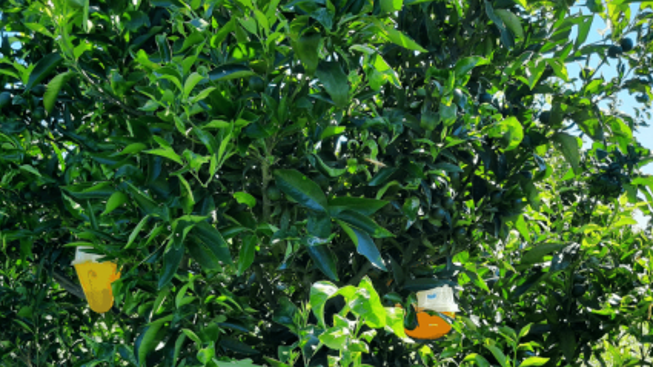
Let's figure out how wide the orange insect trap @ x=96, y=280 is.
[A] 0.10 m [B] 0.21 m [C] 0.04 m [D] 0.44 m
[A] 0.10 m
How long is the orange insect trap @ x=96, y=280 in reality?
[A] 0.16 m [B] 0.05 m [C] 0.09 m
[A] 0.16 m
